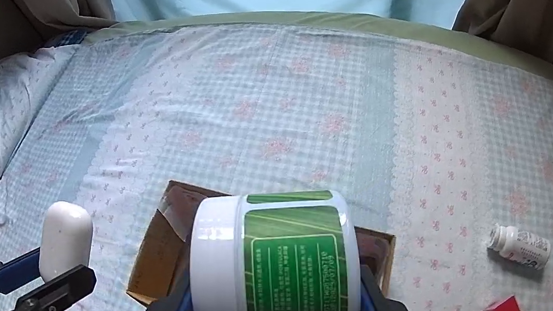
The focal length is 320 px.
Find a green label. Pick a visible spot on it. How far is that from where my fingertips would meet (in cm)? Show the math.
Where the fingertips would meet: pixel (277, 279), depth: about 12.9 cm
Green label: pixel (293, 247), depth: about 9.9 cm
Forward = object depth - fingertip depth = 9.9 - 12.9 = -3.0 cm
Right of the fingertips: about 0.5 cm
Down from the fingertips: about -1.9 cm
Total distance = sqrt(forward^2 + right^2 + down^2) = sqrt((-3.0)^2 + 0.5^2 + (-1.9)^2) = 3.6 cm
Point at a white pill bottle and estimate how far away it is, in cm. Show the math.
Location: (275, 266)
Opposite edges: (190, 280), (359, 269)
Span in the image = sqrt((359 - 190)^2 + (280 - 269)^2) = 169 px
True span: about 5.4 cm
Depth = focal length * true span / span in the image = 320 * 5.4 / 169 = 10.2 cm
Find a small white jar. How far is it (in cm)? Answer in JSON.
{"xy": [522, 247], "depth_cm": 35.7}
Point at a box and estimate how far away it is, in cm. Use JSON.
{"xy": [160, 254], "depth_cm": 43.6}
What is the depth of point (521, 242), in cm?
35.9
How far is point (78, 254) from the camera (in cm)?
16.5
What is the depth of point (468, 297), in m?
0.39
